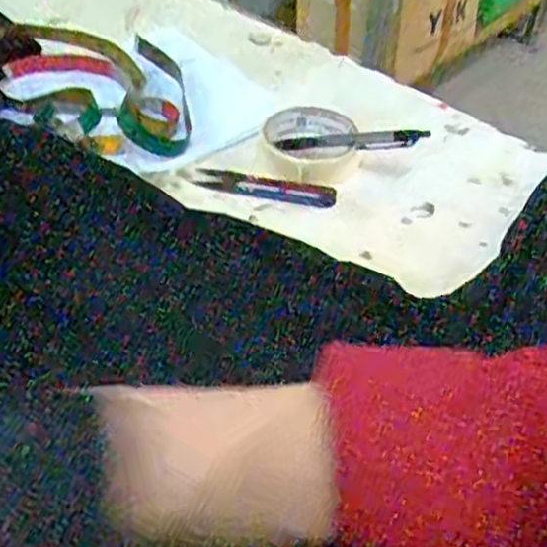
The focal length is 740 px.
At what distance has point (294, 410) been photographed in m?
0.25

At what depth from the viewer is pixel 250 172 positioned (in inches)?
23.55

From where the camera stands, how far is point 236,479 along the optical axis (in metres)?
0.25

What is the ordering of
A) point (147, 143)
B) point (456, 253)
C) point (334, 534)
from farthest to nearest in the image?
point (147, 143) > point (456, 253) > point (334, 534)

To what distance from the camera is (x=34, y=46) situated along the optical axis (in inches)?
28.64

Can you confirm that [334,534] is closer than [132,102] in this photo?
Yes

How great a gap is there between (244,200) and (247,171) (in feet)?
0.09

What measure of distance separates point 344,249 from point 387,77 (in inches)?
10.00

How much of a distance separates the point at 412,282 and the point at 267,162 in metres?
0.16

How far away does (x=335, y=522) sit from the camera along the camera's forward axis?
25.1 cm

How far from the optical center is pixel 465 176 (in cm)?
61.2

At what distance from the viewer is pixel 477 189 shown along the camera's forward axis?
59.6cm

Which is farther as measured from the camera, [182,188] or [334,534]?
[182,188]

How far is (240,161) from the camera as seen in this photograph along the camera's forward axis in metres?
0.60

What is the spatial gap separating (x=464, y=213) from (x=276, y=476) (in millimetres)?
378

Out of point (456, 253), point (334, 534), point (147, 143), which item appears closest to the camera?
point (334, 534)

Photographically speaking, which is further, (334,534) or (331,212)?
(331,212)

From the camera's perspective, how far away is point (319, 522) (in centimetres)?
25.1

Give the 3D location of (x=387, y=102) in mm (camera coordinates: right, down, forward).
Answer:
(118, -178, 753)

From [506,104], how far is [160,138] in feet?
0.93

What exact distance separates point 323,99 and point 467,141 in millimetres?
224

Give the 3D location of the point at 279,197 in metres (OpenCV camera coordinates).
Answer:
(0.005, -0.060, 0.585)

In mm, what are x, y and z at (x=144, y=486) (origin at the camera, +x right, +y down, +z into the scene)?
(-43, 71, 250)
